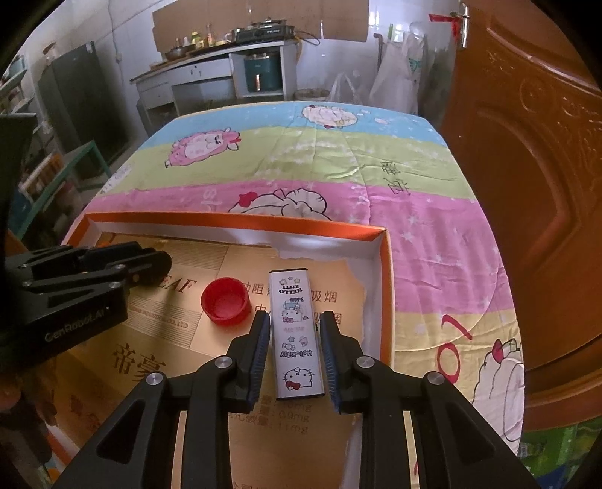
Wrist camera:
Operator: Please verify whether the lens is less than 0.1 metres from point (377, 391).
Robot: Yes
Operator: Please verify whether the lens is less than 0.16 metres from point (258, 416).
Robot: Yes
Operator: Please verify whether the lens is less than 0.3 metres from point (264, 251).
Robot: Yes
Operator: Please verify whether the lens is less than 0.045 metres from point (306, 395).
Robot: No
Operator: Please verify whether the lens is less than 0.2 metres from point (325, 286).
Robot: Yes
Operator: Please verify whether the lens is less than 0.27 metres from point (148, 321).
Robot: Yes
